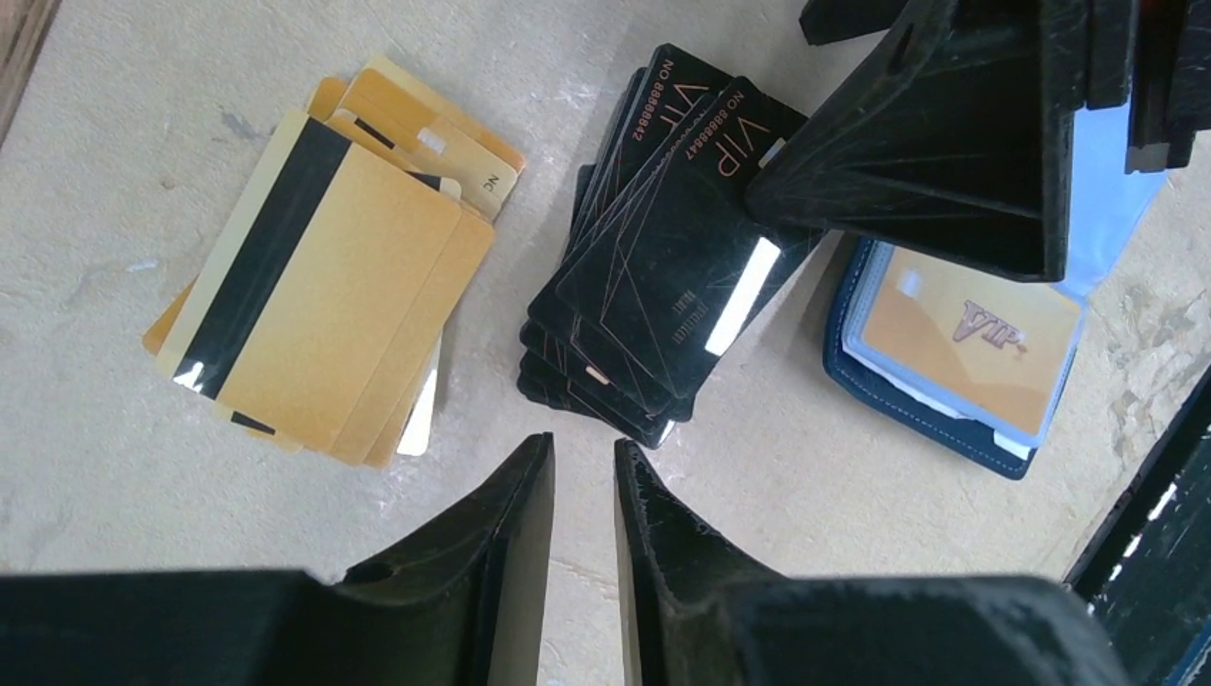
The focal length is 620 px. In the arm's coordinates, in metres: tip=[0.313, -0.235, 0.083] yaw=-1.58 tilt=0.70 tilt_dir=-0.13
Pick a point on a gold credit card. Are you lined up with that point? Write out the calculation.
Gold credit card: at (977, 329)
Where the gripper would land, going straight down: (572, 402)
Offset right in the picture ≈ 0.145 m
Offset up in the picture ≈ 0.021 m
Picture right, in the arm's axes = (cos(yaw), sin(yaw)) = (cos(-1.58), sin(-1.58)) = (-0.009, -1.000)
Picture up, in the arm's axes = (-sin(yaw), cos(yaw)) = (1.000, -0.009)
Move = offset right * picture right + offset up * picture up = 0.145 * (-0.009, -1.000) + 0.021 * (1.000, -0.009) = (0.020, -0.145) m
Goal = tip + move = (0.313, -0.235) + (0.020, -0.145) = (0.333, -0.380) m
Length of the move = sqrt(0.020^2 + (-0.145)^2) = 0.146 m
Lined up (within 0.02 m)? 0.146 >= 0.02, so no
